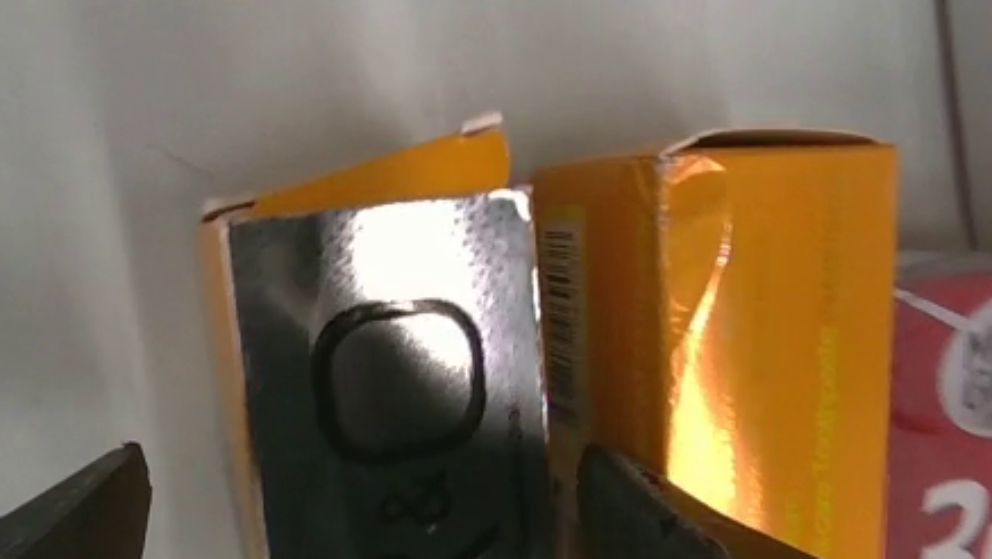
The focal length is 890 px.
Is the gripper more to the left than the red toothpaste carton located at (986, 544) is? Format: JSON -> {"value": true}
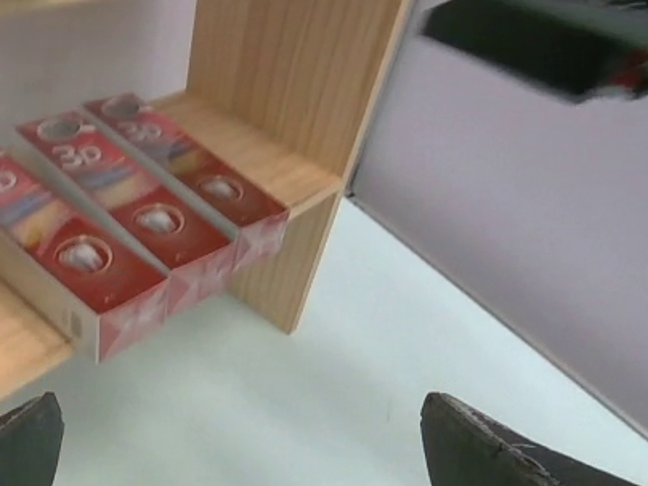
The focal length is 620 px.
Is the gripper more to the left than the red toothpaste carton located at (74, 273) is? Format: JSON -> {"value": false}
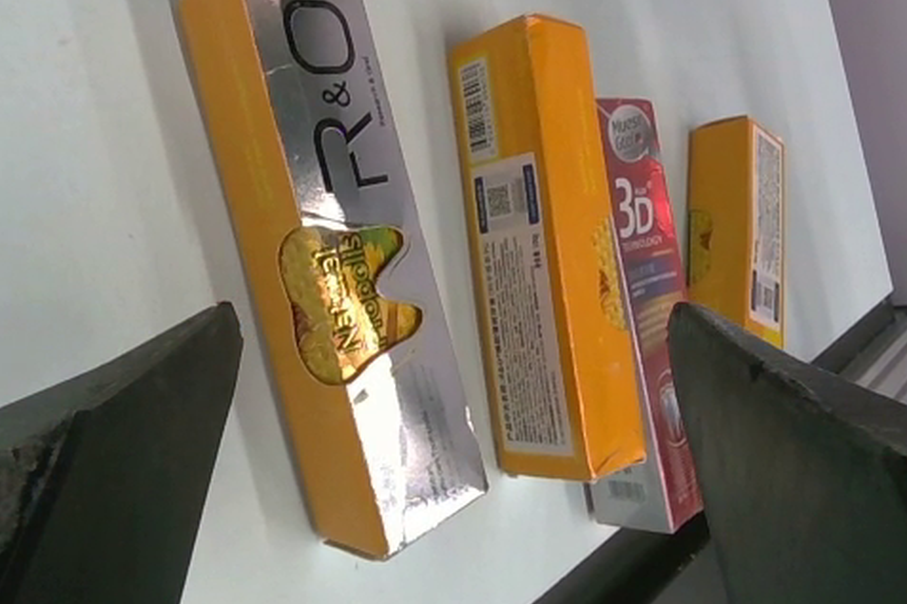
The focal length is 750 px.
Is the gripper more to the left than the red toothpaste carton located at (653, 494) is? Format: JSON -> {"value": true}
